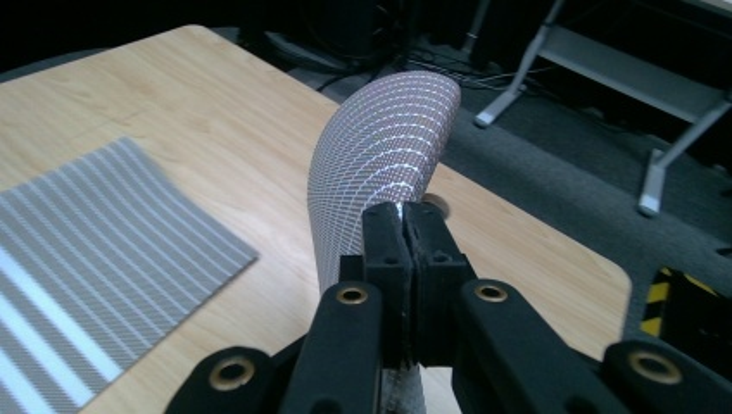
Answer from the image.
the spot at pixel column 544, row 268 range from camera (millimetres)	447
spatial distance the flat mat at column 95, row 249 to the spot at pixel column 513, row 175 (millimetres)	1496
measured depth of the spot at pixel column 271, row 188 (millimetres)	455
the flat mat at column 95, row 249 distance from viewpoint (millimetres)	366
the spot at pixel column 724, row 157 depth from viewpoint (millimetres)	1783
closer to viewer the spot at pixel column 513, row 175 vs the spot at pixel column 157, row 61	spot at pixel column 157, row 61
camera-to-spot at pixel column 494, row 183 distance (millimetres)	1505
